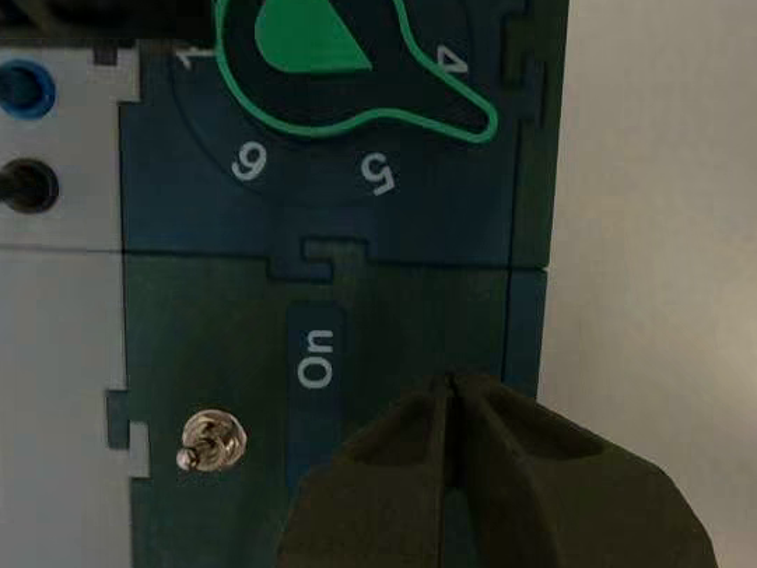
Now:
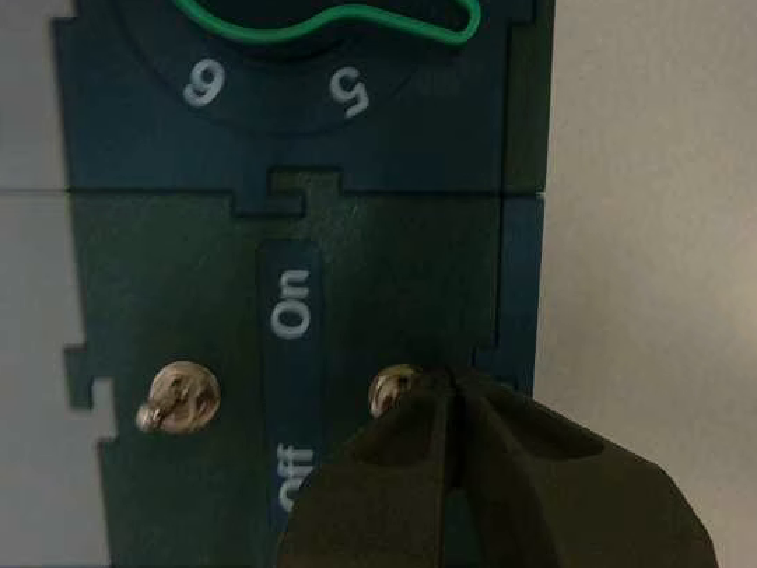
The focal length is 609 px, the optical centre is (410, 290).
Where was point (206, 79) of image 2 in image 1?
[251, 158]
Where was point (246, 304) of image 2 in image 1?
[275, 358]
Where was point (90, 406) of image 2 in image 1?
[126, 446]
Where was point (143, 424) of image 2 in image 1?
[175, 465]
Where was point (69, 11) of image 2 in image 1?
[134, 97]
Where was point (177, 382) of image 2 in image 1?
[207, 428]
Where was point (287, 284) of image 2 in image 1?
[313, 342]
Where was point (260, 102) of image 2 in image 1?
[298, 181]
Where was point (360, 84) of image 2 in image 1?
[386, 168]
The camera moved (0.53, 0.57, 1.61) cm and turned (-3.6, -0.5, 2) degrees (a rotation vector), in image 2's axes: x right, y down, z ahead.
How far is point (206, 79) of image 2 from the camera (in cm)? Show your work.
In image 1: (251, 158)
Lens distortion: small
Corrected for the turn = (251, 158) rotated by (3.6, 0.5, -2) degrees = (249, 123)
Parallax in y = 123 − 79 = 44 px
Pixels from centre = 123 − 290 = -167 px
Depth = (focal length × move down − pixels from centre × move ahead) / parallax = (609 × 0.57 − (-167) × 1.61) / 44 = (347.13 − (-268.87)) / 44 = 616 / 44 = 14.0 cm
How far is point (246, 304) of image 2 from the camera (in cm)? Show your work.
In image 1: (275, 358)
Lens distortion: small
Corrected for the turn = (275, 358) rotated by (3.6, 0.5, -2) degrees = (283, 324)
Parallax in x = 283 − 246 = 37 px
Pixels from centre = 283 − 410 = -127 px
Depth = (focal length × move right − pixels from centre × move ahead) / parallax = (609 × 0.53 − (-127) × 1.61) / 37 = (322.77 − (-204.47)) / 37 = 527.24 / 37 = 14.2 cm
